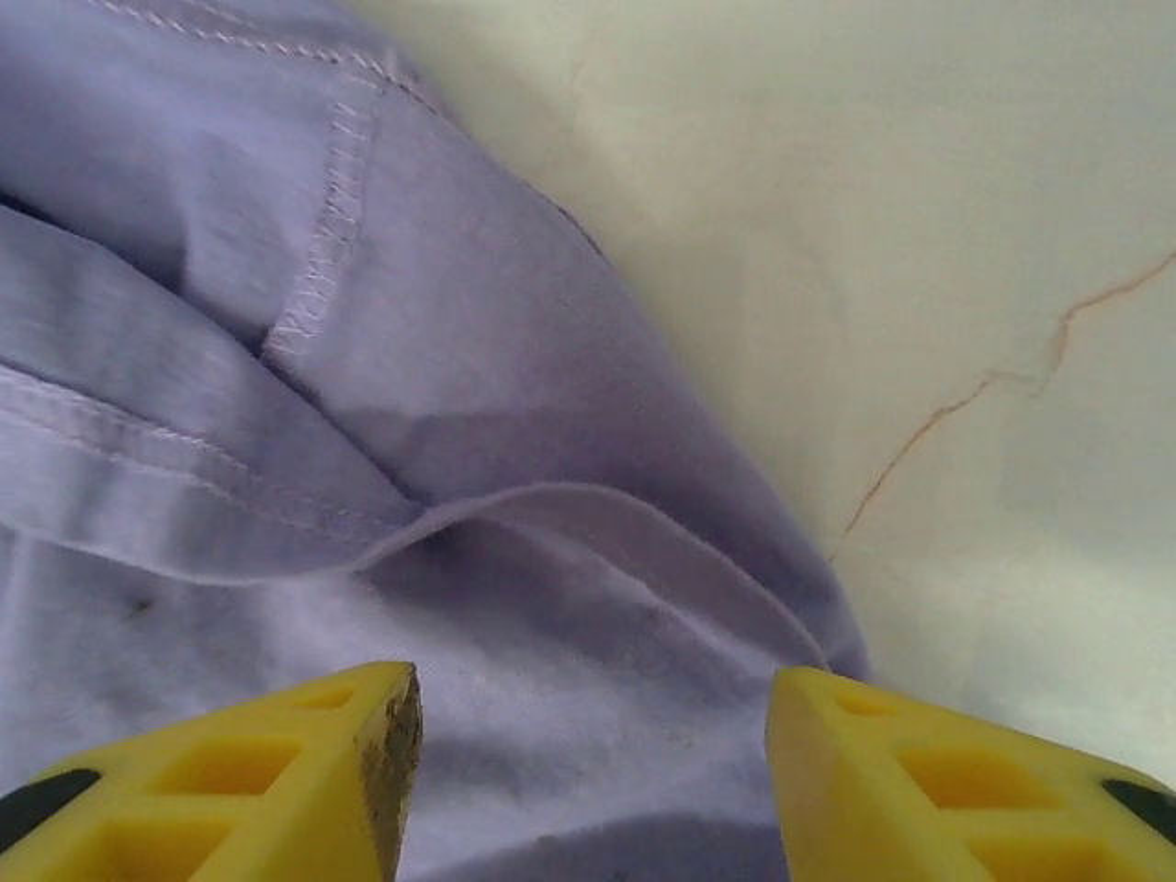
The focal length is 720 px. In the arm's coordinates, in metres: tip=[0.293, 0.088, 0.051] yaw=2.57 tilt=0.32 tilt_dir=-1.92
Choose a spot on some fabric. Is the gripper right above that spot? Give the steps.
Fabric: at (340, 405)
Where the gripper would land: (604, 625)
Gap right in the picture ~ -0.046 m
Gap up in the picture ~ 0.035 m
Picture right, in the arm's axes = (cos(yaw), sin(yaw)) = (cos(2.57), sin(2.57)) = (-0.841, 0.541)
Picture up, in the arm's axes = (-sin(yaw), cos(yaw)) = (-0.541, -0.841)
Move = gap right * picture right + gap up * picture up = -0.046 * (-0.841, 0.541) + 0.035 * (-0.541, -0.841) = (0.020, -0.054) m
Goal = tip + move = (0.293, 0.088) + (0.020, -0.054) = (0.313, 0.034) m
Length of the move = sqrt(0.020**2 + (-0.054)**2) = 0.058 m
Lined up (within 0.02 m)? 0.058 >= 0.02, so no
